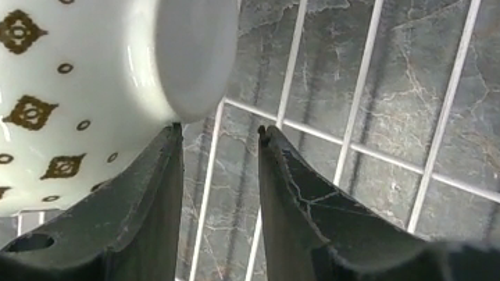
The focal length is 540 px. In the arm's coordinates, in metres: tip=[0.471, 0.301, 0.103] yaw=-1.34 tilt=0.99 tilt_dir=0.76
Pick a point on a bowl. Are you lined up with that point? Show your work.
Bowl: at (20, 13)
Spot straight below the gripper: (354, 110)
Gap right in the picture ≈ -0.013 m
Gap up in the picture ≈ 0.034 m
Picture right, in the arm's axes = (cos(yaw), sin(yaw)) = (cos(-1.34), sin(-1.34)) = (0.229, -0.973)
Picture up, in the arm's axes = (-sin(yaw), cos(yaw)) = (0.973, 0.229)
Move = gap right * picture right + gap up * picture up = -0.013 * (0.229, -0.973) + 0.034 * (0.973, 0.229) = (0.030, 0.020) m
New position = tip + move = (0.471, 0.301) + (0.030, 0.020) = (0.501, 0.321) m
Length of the move = sqrt(0.030^2 + 0.020^2) = 0.036 m
Lined up (within 0.02 m)? 0.036 >= 0.02, so no
